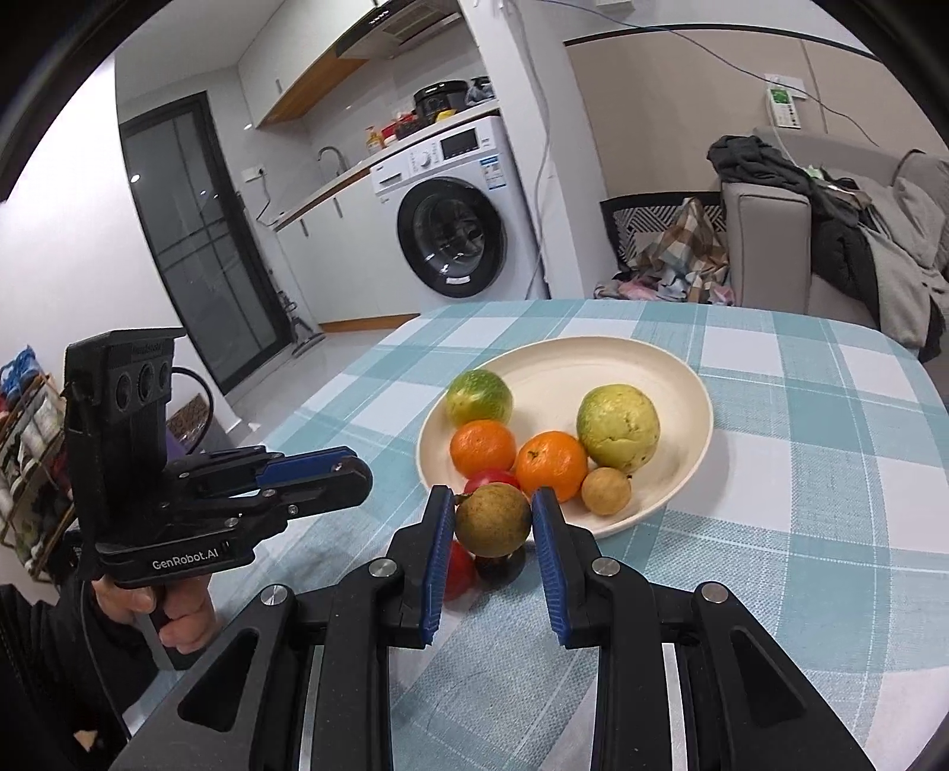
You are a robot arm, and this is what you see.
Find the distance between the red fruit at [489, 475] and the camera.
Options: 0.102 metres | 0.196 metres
0.196 metres
